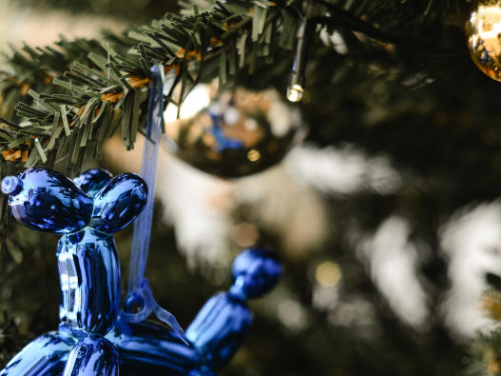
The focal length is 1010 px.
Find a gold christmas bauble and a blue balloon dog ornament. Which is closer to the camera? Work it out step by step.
Gold christmas bauble: at (232, 129), depth ≈ 42.7 cm
Blue balloon dog ornament: at (123, 339), depth ≈ 34.6 cm
Comparison: 34.6 < 42.7
Answer: blue balloon dog ornament
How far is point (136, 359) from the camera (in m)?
0.346
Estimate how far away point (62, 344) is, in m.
0.329
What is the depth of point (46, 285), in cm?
41.9
